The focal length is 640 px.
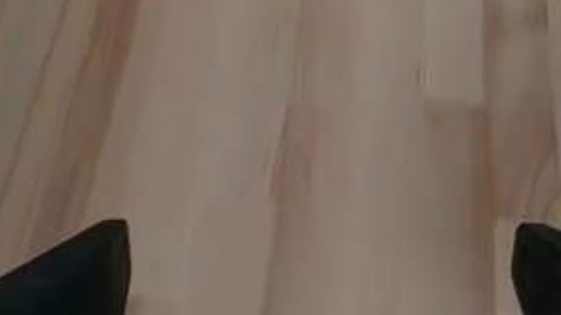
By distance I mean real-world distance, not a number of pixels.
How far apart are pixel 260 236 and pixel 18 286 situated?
0.313 meters

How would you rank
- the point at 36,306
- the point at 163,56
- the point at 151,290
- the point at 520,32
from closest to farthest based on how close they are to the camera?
the point at 36,306 < the point at 151,290 < the point at 163,56 < the point at 520,32

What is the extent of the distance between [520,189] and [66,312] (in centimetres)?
38.9

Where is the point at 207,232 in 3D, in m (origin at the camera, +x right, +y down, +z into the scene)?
(-0.044, 0.045, 0.385)

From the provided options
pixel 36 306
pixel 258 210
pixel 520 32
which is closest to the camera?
pixel 36 306

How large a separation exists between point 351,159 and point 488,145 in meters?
0.096

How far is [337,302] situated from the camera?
37.8 cm

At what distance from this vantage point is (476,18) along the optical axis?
1.545 feet

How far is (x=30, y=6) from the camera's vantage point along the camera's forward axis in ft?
1.419

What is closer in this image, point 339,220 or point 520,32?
point 339,220

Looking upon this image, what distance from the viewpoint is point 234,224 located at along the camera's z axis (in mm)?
389

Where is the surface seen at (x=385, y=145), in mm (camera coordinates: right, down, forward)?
(69, -8, 422)

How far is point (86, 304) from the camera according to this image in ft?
0.276

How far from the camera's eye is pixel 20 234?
372 millimetres

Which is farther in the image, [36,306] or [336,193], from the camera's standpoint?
[336,193]

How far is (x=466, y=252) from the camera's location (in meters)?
0.400

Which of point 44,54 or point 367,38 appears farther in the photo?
point 367,38

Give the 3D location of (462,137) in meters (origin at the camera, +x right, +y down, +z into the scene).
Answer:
(0.122, -0.013, 0.431)

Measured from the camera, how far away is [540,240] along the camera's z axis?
0.329 ft

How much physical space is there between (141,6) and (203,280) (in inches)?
7.66

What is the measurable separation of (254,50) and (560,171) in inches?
8.71

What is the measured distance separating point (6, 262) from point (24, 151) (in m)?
0.069

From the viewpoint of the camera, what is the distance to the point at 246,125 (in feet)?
1.364
